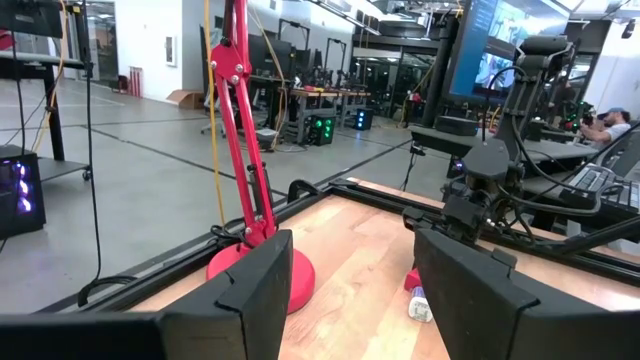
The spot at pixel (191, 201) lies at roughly 2.7 meters from the camera.
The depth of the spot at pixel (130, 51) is 6.2 meters.
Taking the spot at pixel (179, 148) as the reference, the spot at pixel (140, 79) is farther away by 2.3 meters.
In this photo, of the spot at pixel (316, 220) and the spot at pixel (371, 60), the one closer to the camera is the spot at pixel (316, 220).
